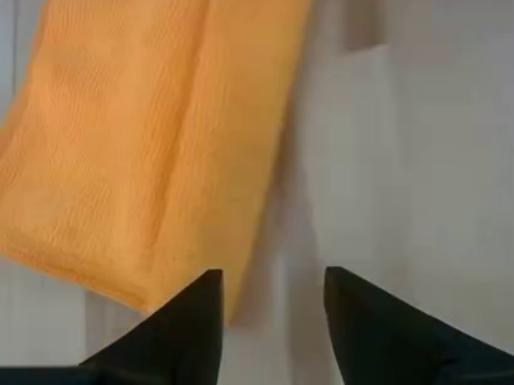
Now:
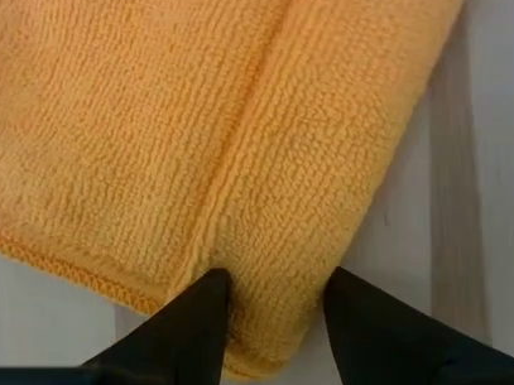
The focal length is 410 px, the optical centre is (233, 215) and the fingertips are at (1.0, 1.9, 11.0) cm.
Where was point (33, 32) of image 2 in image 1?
[44, 123]
